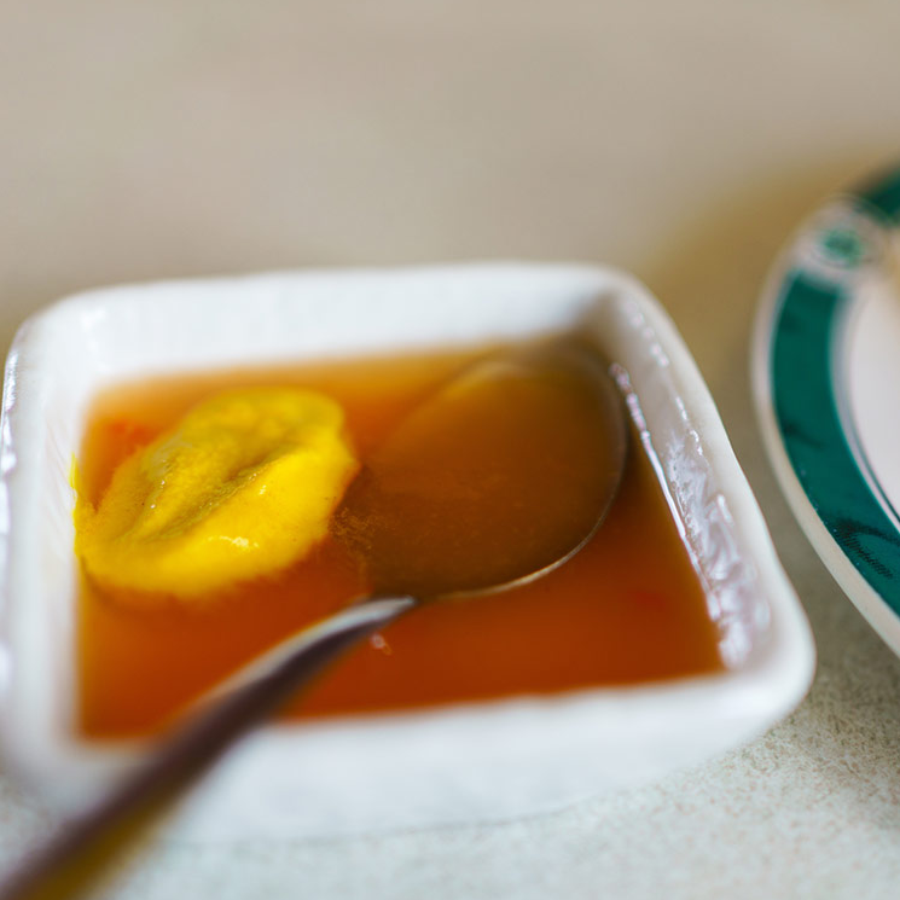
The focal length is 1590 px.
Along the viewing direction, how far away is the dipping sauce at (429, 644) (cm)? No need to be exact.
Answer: Roughly 17 centimetres.
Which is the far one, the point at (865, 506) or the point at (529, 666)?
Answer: I'd go with the point at (865, 506).
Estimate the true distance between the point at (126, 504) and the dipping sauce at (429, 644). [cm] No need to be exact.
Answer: Estimated: 4 centimetres.
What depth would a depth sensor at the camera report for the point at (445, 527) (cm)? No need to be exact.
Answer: Approximately 19 centimetres.
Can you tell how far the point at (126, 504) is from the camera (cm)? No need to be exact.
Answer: 19 centimetres.
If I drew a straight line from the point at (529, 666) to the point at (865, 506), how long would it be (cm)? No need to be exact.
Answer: Somewhere around 5 centimetres.
